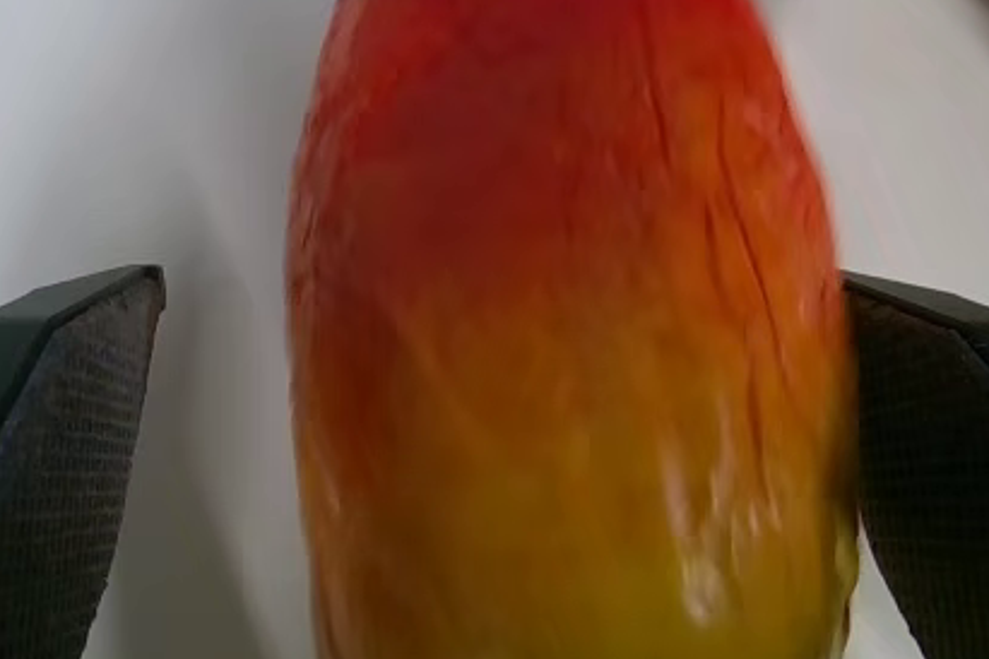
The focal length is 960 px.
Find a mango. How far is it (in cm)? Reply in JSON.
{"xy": [566, 349], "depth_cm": 6.5}
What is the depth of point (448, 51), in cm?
7.8
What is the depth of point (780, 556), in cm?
6.5
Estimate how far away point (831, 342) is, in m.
0.074
